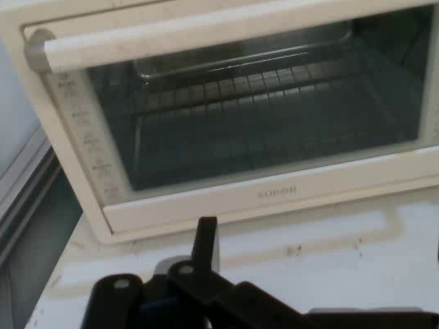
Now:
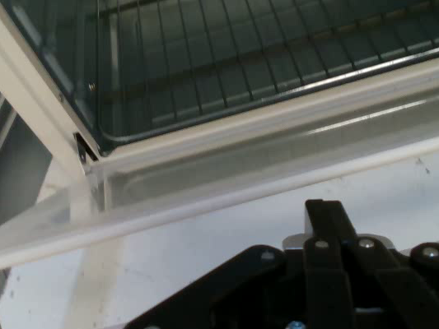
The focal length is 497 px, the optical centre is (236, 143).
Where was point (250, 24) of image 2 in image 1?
[242, 133]
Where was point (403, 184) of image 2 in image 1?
[339, 261]
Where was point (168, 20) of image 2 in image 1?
[181, 125]
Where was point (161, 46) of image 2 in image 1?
[173, 143]
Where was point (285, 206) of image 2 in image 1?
[251, 270]
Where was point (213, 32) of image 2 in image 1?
[214, 137]
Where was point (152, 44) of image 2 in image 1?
[167, 141]
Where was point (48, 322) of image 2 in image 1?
out of view
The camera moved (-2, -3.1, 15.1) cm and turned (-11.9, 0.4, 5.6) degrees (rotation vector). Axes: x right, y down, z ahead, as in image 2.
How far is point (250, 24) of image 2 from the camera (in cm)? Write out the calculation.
Match in image 1: (242, 133)
Lens distortion: small
Corrected for the turn = (242, 133) rotated by (11.9, -0.4, -5.6) degrees = (232, 28)
Disparity in x = 232 - 250 = -18 px
Pixels from centre = 232 - 236 = -4 px
Depth = (focal length * move right - pixels from centre * move ahead) / disparity = (497 * (-2) - (-4) * 15.1) / (-18) = (-994 - (-60.4)) / (-18) = -933.6 / (-18) = 51.9 cm
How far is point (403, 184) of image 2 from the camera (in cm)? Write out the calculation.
Match in image 1: (339, 261)
Lens distortion: small
Corrected for the turn = (339, 261) rotated by (11.9, -0.4, -5.6) degrees = (339, 146)
Disparity in x = 339 - 403 = -64 px
Pixels from centre = 339 - 236 = 103 px
Depth = (focal length * move right - pixels from centre * move ahead) / disparity = (497 * (-2) - 103 * 15.1) / (-64) = (-994 - 1555.3) / (-64) = -2549.3 / (-64) = 39.8 cm
